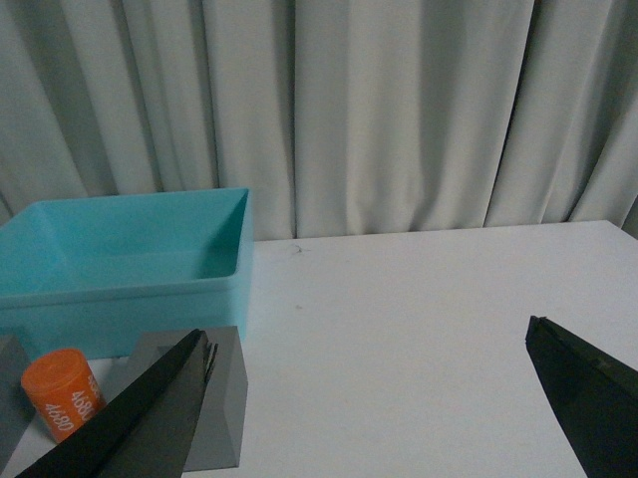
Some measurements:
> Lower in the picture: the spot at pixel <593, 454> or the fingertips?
the spot at pixel <593, 454>
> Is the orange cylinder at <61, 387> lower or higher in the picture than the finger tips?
lower
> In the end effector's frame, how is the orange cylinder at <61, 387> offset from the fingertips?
8.4 in left / 7.3 in down / 5.3 in forward
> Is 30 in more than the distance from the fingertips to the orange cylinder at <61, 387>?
yes
